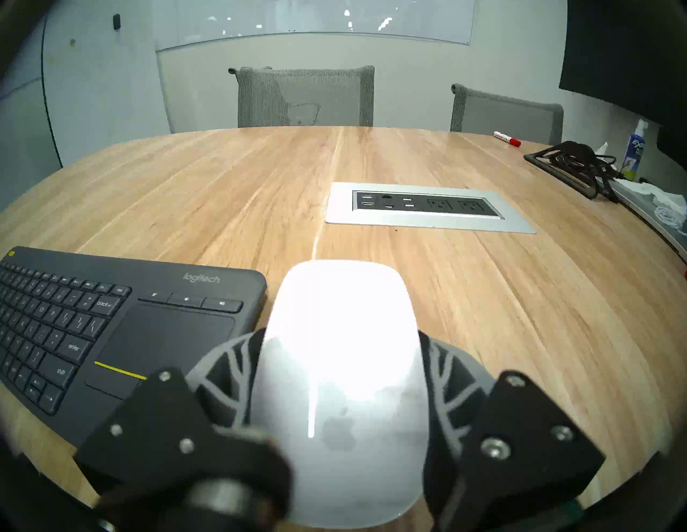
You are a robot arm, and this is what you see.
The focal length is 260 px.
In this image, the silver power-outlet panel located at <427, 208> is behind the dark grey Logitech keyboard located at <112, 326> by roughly 175 mm.
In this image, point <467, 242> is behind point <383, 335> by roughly 163 mm.
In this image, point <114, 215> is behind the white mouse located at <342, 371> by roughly 212 mm.
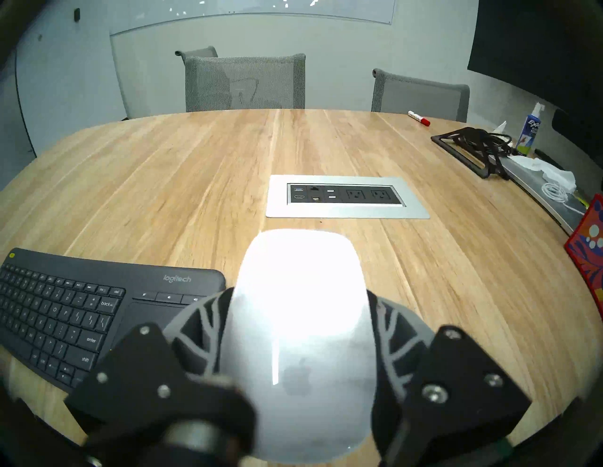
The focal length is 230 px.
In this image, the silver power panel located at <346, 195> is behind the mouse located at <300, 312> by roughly 276 mm.
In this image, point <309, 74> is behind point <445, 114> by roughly 1243 mm.
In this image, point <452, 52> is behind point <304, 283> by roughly 1810 mm.
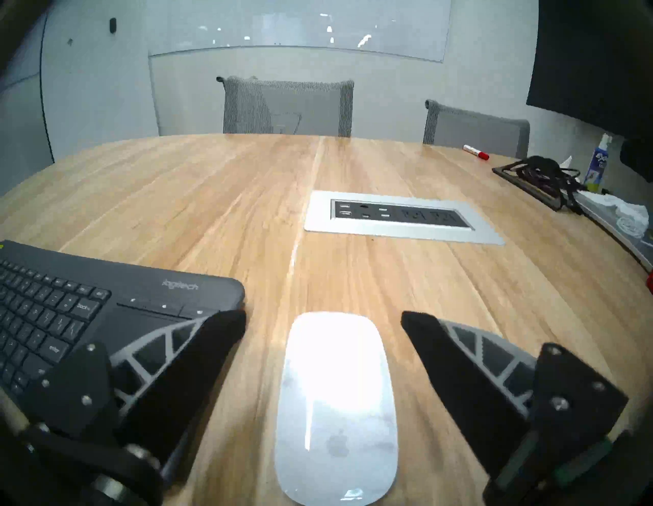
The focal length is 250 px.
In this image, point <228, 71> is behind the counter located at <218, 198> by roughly 1746 mm.
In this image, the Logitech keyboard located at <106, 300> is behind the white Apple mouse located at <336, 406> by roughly 38 mm.
